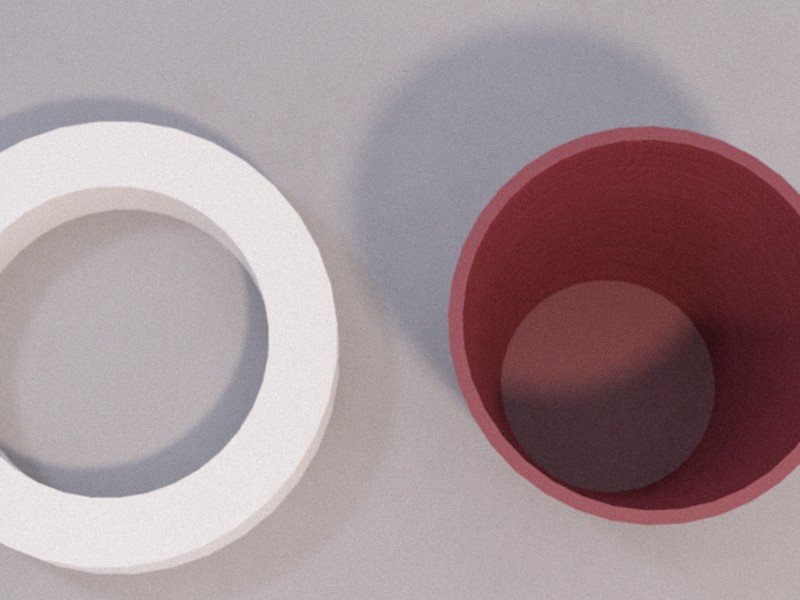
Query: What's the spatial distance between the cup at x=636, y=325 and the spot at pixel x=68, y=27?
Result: Approx. 6.5 in.
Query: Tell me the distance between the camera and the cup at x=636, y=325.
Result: Approx. 20.6 in.
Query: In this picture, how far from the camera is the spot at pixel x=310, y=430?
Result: Approx. 19.6 in.
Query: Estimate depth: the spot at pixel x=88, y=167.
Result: Approx. 20.1 in.
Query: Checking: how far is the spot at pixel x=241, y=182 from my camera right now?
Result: Approx. 20.0 in.
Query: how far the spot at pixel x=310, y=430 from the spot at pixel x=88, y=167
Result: Approx. 3.3 in.
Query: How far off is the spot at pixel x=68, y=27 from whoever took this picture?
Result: Approx. 21.3 in.
